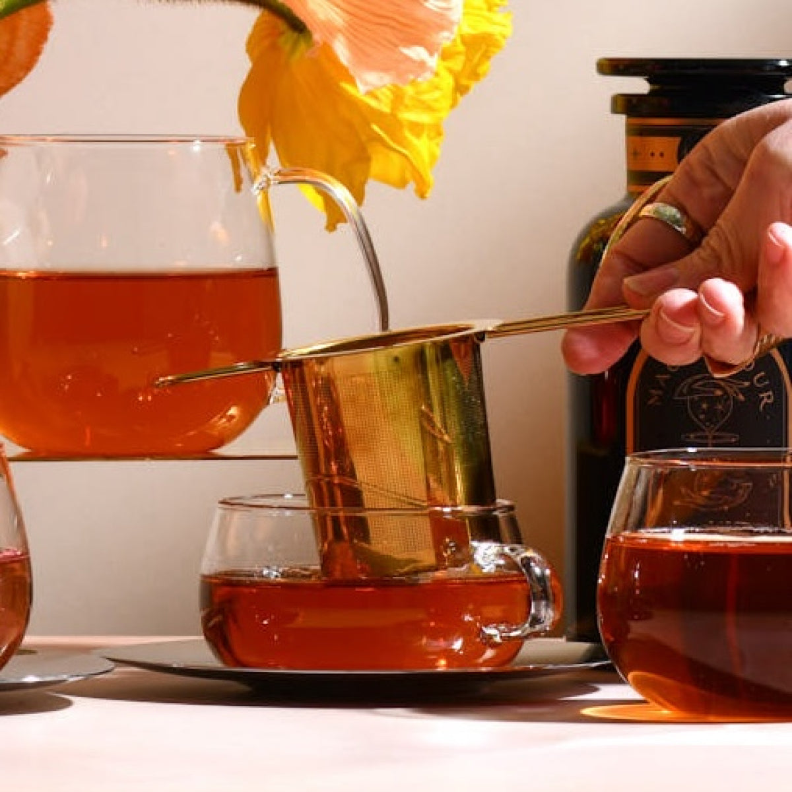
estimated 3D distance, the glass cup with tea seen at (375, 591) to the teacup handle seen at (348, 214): 140 millimetres
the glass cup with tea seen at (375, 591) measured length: 105 millimetres
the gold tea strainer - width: 71 millimetres
